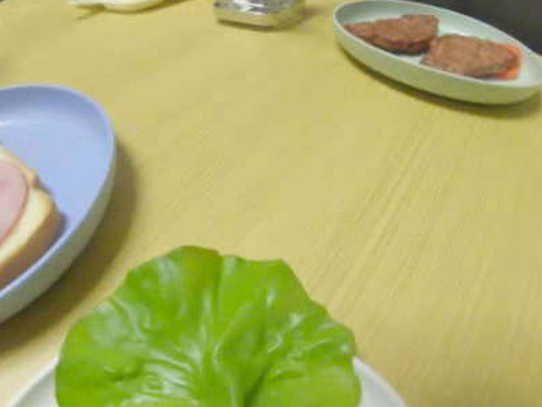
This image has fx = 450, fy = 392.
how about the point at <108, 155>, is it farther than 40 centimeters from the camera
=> no
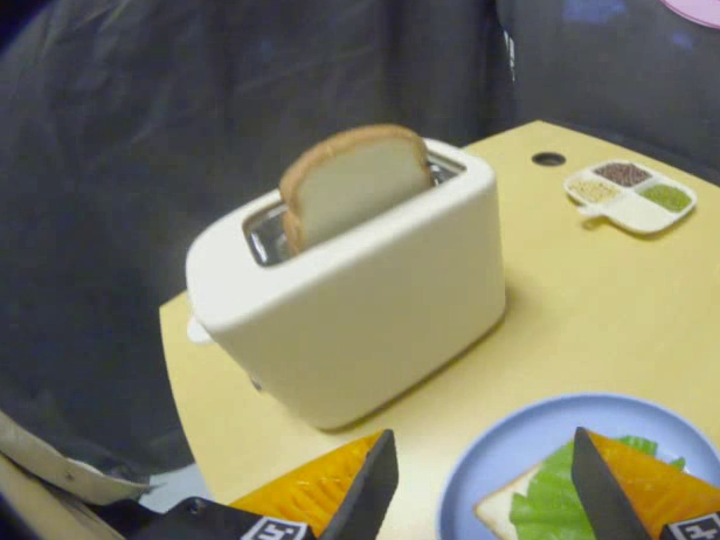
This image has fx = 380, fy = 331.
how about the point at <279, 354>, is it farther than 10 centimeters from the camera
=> yes
